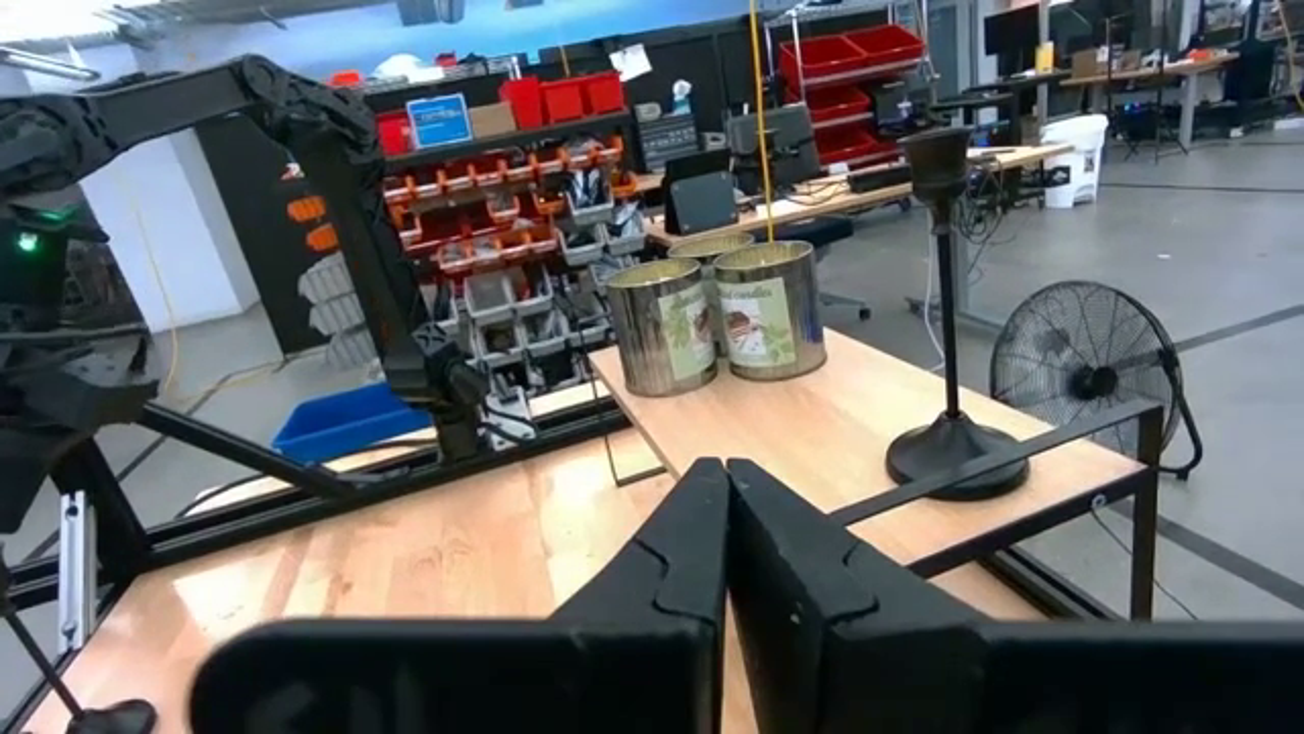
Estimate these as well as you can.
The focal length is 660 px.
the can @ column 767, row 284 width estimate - 2.9 inches
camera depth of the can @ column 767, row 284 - 18.5 inches
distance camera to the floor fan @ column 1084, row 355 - 70.1 inches
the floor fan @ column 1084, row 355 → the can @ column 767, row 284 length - 67.1 inches
